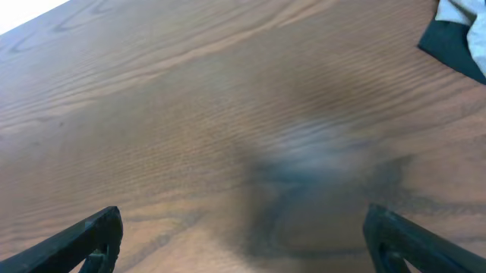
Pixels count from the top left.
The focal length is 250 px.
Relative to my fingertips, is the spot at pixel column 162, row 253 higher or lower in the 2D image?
lower
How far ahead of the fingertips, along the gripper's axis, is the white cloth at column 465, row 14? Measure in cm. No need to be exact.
15 cm
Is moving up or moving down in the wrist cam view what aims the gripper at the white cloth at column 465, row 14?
up
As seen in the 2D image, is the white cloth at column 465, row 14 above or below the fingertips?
above
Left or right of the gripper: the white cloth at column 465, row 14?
right
